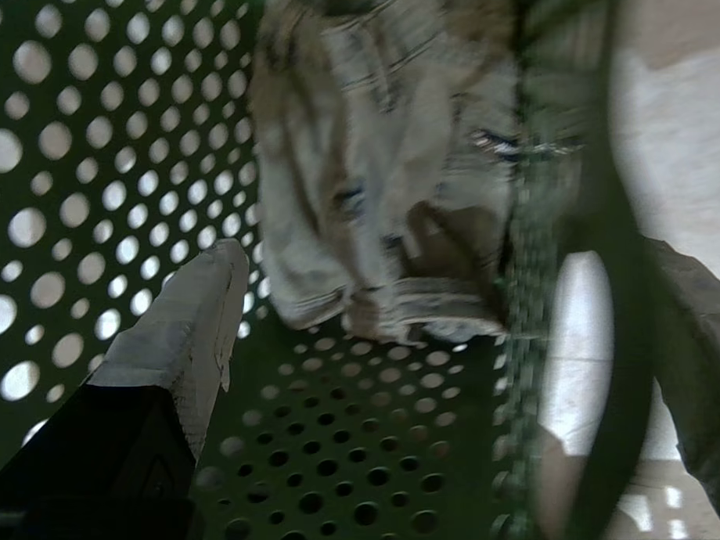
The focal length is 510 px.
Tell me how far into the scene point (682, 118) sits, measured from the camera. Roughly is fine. The camera sees point (682, 118) at a depth of 37 cm.
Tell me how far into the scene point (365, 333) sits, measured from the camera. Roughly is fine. The camera sees point (365, 333) at a depth of 47 cm.
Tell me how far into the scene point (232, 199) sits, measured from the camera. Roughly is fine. The camera sees point (232, 199) at a depth of 43 cm.
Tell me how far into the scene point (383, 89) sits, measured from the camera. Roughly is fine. The camera sees point (383, 89) at a depth of 35 cm.
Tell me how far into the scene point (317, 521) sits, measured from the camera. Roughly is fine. The camera sees point (317, 521) at a depth of 33 cm.
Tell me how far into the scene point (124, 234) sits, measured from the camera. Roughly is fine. The camera sees point (124, 234) at a depth of 33 cm.
